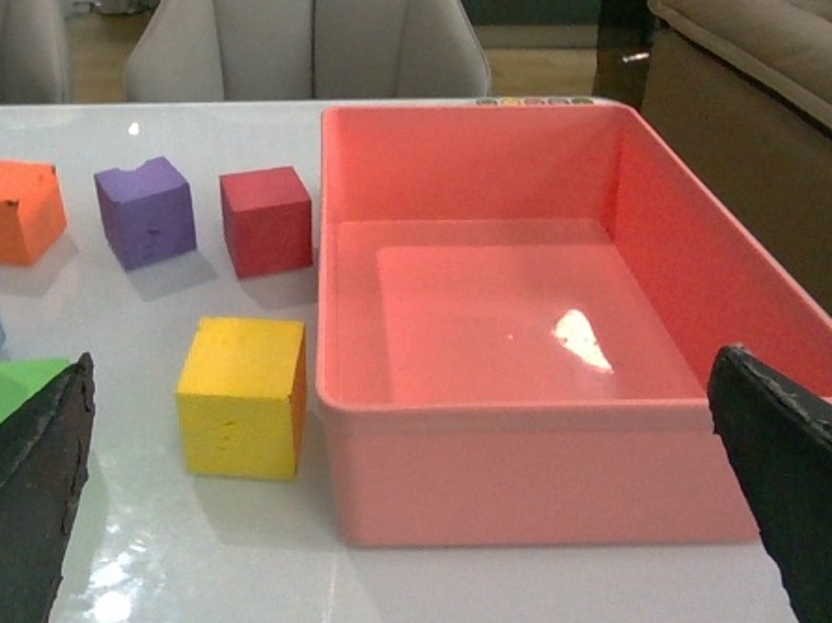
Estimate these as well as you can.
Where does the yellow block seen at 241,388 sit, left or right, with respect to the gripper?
left

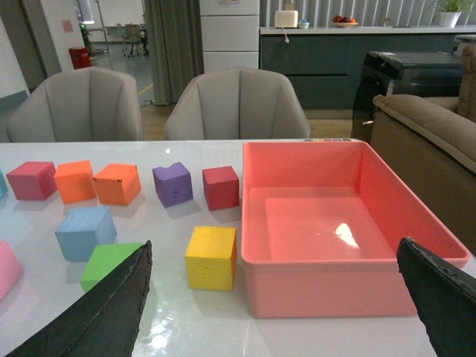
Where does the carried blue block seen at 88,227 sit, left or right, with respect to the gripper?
left

